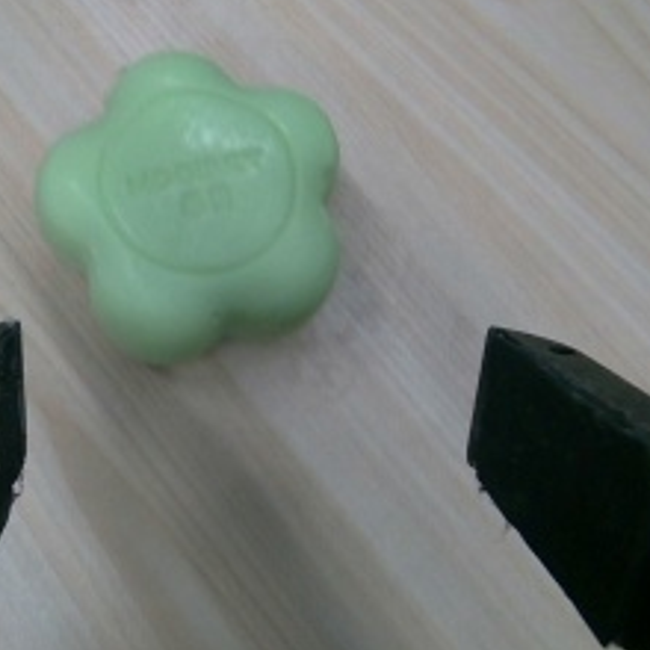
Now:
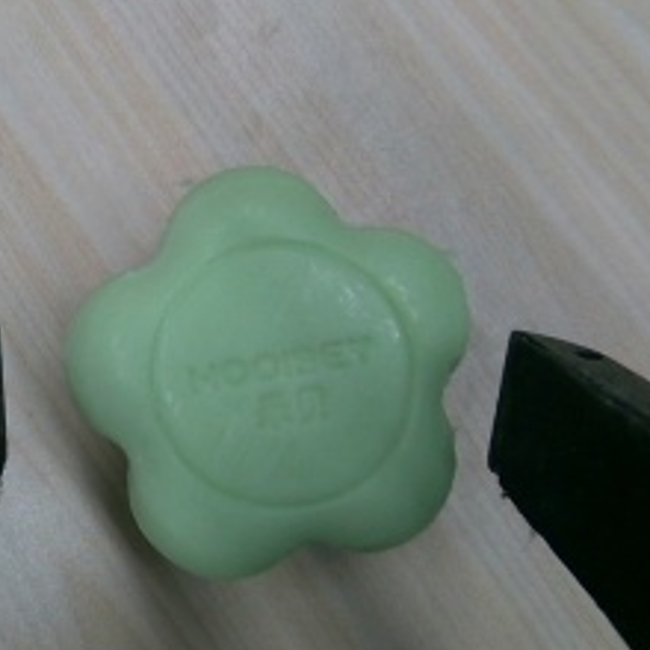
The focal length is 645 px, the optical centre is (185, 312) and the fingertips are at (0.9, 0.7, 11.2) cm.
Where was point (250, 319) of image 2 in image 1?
[169, 142]
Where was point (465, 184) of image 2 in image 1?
[345, 95]
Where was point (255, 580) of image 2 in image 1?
[206, 403]
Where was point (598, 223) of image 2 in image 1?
[453, 117]
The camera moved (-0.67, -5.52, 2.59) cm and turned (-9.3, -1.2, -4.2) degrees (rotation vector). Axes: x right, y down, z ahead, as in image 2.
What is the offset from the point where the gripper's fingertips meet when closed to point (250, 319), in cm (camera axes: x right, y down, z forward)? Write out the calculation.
Same point in image 1: (169, 142)
Lens distortion: small
With the camera's turn undone = (169, 142) rotated by (9.3, 1.2, 4.2) degrees = (199, 24)
Disparity in y = 24 - 319 = -295 px
Pixels from centre = 24 - 312 = -288 px
Depth = (focal length * move down - pixels from centre * move ahead) / disparity = (645 * (-5.52) - (-288) * 2.59) / (-295) = (-3560.4 - (-745.92)) / (-295) = -2814.48 / (-295) = 9.5 cm
Right of the camera = (x - centre x) * depth / focal length = (250 - 185) * 9.5 / 645 = 1.0 cm
Down from the camera = (y - centre y) * depth / focal length = (319 - 312) * 9.5 / 645 = 0.1 cm
Offset = (right, down, depth) - fingertips = (1.0, 0.1, 9.5) - (0.9, 0.7, 11.2) = (0.1, -0.6, -1.7) cm
Between the fingers? maybe
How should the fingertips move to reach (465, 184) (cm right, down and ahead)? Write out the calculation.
Same point in image 1: (345, 95)
Lens distortion: small
With the camera's turn undone = (345, 95) rotated by (9.3, 1.2, 4.2) degrees = (392, -17)
Disparity in y = -17 - 184 = -201 px
Pixels from centre = -17 - 312 = -329 px
Depth = (focal length * move down - pixels from centre * move ahead) / disparity = (645 * (-5.52) - (-329) * 2.59) / (-201) = (-3560.4 - (-852.11)) / (-201) = -2708.29 / (-201) = 13.5 cm
Right of the camera = (x - centre x) * depth / focal length = (465 - 185) * 13.5 / 645 = 5.9 cm
Down from the camera = (y - centre y) * depth / focal length = (184 - 312) * 13.5 / 645 = -2.7 cm
Offset = (right, down, depth) - fingertips = (5.9, -2.7, 13.5) - (0.9, 0.7, 11.2) = (5.0, -3.4, 2.3) cm
Between the fingers? no
